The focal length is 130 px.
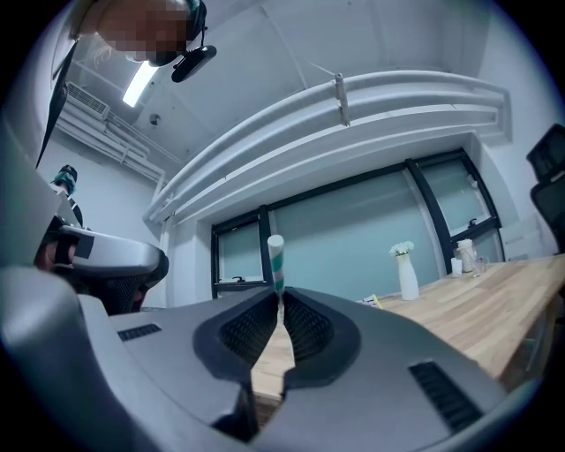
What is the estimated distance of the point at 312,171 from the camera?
3.571ft

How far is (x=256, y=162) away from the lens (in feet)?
3.927

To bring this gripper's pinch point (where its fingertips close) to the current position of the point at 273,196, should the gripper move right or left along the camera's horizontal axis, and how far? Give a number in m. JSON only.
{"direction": "left", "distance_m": 0.117}

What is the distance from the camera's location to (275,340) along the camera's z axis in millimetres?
413

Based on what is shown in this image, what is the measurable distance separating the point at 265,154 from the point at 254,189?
0.354 meters

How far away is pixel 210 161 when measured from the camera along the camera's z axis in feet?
3.308

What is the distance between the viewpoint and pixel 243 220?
160.3 cm

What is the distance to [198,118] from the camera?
59.83 inches

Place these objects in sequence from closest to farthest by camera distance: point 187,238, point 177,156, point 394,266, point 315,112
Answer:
point 315,112 → point 394,266 → point 187,238 → point 177,156

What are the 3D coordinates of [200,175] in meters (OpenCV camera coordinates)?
(-0.907, -0.515, 1.243)

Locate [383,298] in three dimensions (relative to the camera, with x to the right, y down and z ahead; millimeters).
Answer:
(571, 440, 602)

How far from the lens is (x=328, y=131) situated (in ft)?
3.143

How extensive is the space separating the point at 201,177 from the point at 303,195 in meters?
1.083

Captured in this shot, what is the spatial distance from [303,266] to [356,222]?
641mm

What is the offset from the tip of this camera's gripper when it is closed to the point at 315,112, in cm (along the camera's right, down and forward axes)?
(23.0, -86.3, 68.7)

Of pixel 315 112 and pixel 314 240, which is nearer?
pixel 315 112

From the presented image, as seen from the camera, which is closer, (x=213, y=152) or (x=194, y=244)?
(x=213, y=152)

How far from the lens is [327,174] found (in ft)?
3.744

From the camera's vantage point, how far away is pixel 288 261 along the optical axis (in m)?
1.302

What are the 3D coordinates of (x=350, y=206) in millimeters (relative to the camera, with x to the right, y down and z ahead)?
(633, -162, 1192)

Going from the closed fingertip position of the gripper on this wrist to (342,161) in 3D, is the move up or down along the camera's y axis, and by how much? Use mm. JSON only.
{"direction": "up", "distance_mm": 565}

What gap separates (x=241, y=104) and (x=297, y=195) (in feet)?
5.292

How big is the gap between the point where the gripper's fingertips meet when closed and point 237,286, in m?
1.550

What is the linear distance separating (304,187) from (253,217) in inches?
26.64

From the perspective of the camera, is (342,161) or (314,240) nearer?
(342,161)

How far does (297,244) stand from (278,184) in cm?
61.3

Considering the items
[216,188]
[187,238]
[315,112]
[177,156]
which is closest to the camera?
[315,112]
